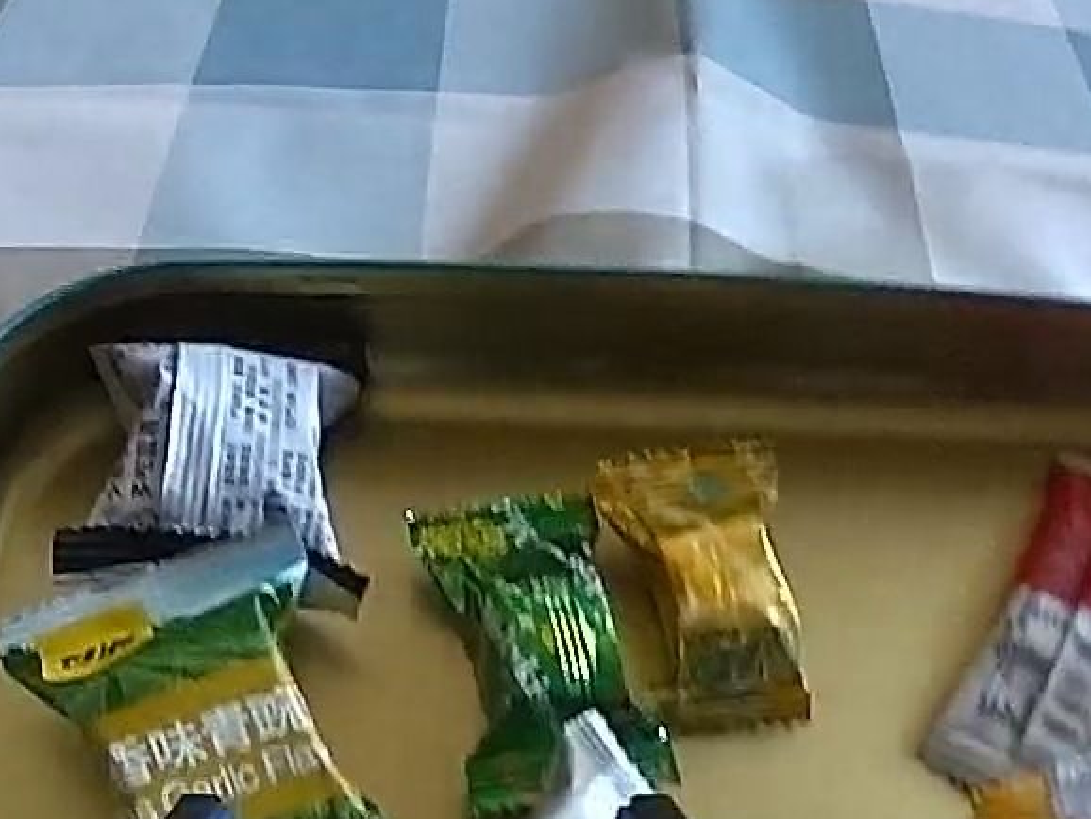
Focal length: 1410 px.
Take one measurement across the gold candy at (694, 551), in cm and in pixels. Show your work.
Actual size ~ 5.1 cm
Opposite edges: (677, 449), (726, 732)
Size in the image = sqrt((726 - 677)**2 + (732 - 449)**2) = 287 px
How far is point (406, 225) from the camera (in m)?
0.316
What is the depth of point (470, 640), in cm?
23.7
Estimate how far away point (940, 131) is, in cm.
34.2
